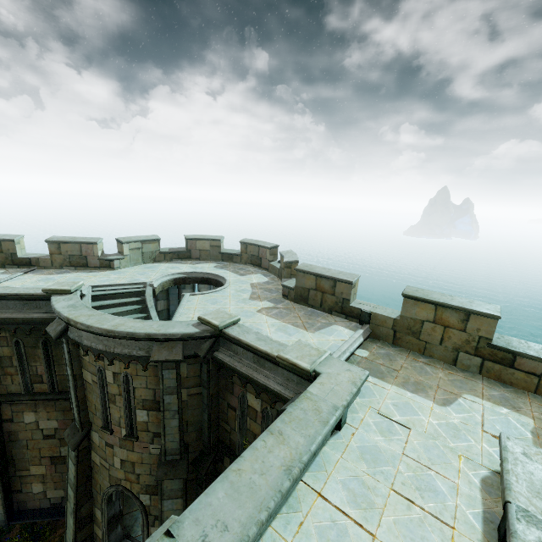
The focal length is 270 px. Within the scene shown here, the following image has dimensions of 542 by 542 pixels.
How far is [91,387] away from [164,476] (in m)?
3.86

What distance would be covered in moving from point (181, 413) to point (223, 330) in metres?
3.17

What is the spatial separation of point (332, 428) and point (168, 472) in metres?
7.09

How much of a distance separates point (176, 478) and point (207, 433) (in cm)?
156

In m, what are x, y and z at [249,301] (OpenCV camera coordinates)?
(-0.87, 1.21, 10.90)

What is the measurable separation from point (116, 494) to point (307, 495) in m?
10.3

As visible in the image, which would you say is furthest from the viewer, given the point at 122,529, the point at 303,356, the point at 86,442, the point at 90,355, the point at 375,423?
the point at 122,529

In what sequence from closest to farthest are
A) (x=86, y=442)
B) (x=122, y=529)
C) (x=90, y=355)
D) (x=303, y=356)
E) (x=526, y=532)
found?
(x=526, y=532), (x=303, y=356), (x=90, y=355), (x=86, y=442), (x=122, y=529)

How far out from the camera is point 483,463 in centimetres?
489

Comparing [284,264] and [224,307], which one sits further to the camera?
[284,264]

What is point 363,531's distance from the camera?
3.78 m

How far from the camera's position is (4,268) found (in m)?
13.0

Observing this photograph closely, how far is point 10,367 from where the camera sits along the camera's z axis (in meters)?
10.8

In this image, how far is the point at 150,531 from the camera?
9.96 metres

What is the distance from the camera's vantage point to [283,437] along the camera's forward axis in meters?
4.50

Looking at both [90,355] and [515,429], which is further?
[90,355]

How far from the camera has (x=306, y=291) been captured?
10539 millimetres

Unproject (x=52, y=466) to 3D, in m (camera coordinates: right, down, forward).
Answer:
(-9.57, 8.57, 11.90)

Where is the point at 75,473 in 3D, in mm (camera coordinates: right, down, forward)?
(-7136, 7414, 9906)

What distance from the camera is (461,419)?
19.4 feet

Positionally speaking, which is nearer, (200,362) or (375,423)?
(375,423)

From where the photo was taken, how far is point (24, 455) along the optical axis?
38.2 ft

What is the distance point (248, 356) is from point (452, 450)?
4.97 metres
